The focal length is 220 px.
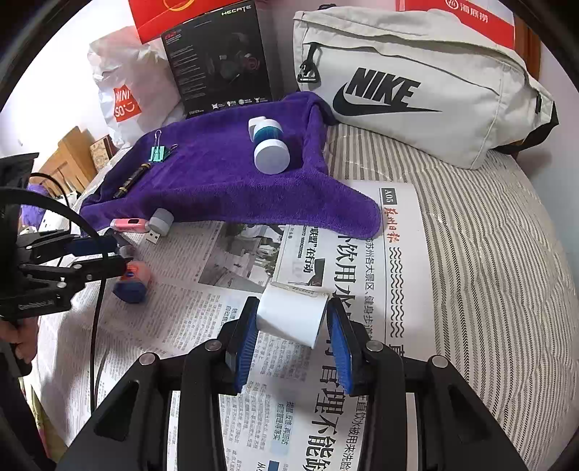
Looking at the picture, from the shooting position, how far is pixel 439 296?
0.433 feet

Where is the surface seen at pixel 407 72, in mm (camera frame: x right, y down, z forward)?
(131, -201, 173)

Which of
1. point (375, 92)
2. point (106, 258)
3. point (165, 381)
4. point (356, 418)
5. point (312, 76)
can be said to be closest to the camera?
point (165, 381)

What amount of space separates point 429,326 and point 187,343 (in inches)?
6.49

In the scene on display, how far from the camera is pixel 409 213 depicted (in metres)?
0.17

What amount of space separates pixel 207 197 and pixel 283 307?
12.3 cm

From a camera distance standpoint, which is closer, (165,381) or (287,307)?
(165,381)

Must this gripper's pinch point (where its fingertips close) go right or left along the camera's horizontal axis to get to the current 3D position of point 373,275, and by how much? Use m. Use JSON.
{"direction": "right", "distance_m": 0.054}

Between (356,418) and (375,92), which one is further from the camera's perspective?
(375,92)

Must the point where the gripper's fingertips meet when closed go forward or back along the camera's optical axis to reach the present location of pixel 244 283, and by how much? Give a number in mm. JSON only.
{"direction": "forward", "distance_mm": 30}

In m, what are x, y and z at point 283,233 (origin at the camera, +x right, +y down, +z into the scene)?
(-0.009, -0.010, 0.182)

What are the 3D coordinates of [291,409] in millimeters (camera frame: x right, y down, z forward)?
(-2, 93, 102)

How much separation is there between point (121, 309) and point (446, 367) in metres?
0.23

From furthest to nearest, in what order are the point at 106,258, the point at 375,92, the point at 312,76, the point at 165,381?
1. the point at 312,76
2. the point at 375,92
3. the point at 106,258
4. the point at 165,381

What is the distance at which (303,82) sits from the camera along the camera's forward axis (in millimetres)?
258

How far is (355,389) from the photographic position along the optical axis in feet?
0.21

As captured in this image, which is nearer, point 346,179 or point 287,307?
point 287,307

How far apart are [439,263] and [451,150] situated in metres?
0.16

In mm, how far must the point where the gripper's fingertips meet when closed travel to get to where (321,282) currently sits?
31

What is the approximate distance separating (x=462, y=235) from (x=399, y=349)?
122 millimetres

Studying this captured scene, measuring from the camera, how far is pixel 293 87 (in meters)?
0.41

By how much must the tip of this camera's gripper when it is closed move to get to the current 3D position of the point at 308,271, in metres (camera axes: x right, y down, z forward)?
(0.009, -0.018, 0.030)

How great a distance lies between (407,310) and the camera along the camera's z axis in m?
0.13

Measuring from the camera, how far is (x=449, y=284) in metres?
0.14

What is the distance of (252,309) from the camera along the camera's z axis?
105mm

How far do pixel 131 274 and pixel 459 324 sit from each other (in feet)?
0.85

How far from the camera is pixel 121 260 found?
145mm
